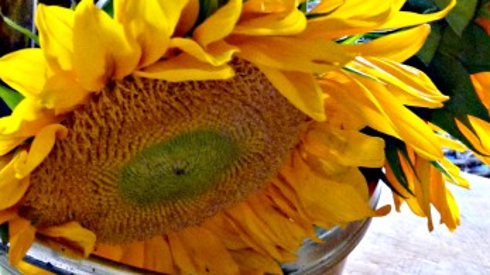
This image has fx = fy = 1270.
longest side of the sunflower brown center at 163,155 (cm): 10
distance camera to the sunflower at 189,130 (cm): 44
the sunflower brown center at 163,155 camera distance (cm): 44
